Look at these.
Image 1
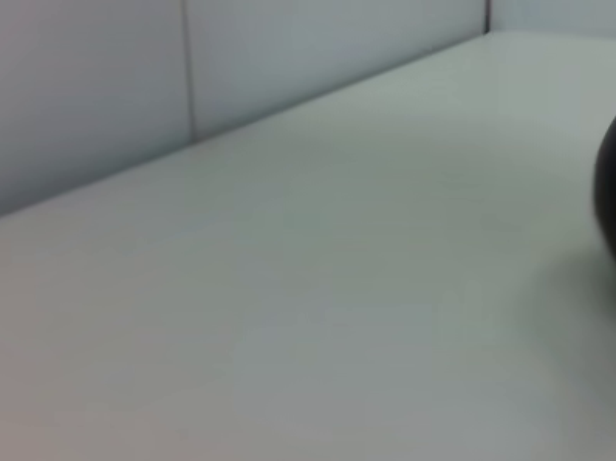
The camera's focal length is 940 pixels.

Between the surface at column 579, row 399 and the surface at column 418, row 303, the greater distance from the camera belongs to the surface at column 418, row 303.
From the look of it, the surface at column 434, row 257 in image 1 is 43.1 centimeters from the camera.
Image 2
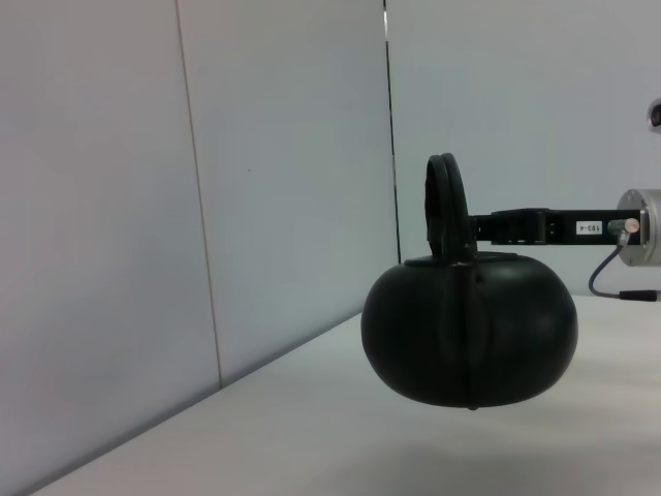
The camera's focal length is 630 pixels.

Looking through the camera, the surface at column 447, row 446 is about 47.1 centimeters away.
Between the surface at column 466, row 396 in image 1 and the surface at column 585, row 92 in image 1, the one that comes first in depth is the surface at column 466, row 396 in image 1.
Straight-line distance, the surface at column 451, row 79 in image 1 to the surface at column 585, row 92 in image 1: 10.8 centimeters.
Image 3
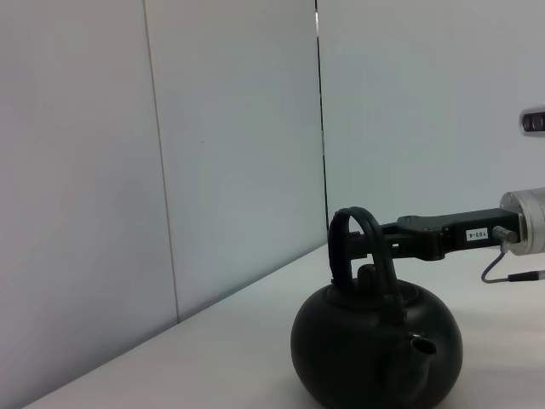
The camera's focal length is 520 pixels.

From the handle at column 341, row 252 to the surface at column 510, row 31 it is 54.1 centimeters.
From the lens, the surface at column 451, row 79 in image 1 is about 74.9 centimeters away.
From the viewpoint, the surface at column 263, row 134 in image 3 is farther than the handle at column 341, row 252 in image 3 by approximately 37.0 centimeters.
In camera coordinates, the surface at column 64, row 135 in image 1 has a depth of 54.0 centimeters.
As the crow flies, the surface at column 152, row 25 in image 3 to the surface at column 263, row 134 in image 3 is 25.1 centimeters.
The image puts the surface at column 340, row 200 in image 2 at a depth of 82.6 centimeters.
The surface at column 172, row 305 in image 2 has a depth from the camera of 58.5 centimeters.
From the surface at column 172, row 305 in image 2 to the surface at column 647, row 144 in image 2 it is 59.5 centimeters.
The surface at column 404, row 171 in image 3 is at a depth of 89.0 centimeters.
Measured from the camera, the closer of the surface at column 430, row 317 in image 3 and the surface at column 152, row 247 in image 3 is the surface at column 430, row 317 in image 3.
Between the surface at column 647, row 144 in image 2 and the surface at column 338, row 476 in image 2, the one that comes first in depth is the surface at column 338, row 476 in image 2.
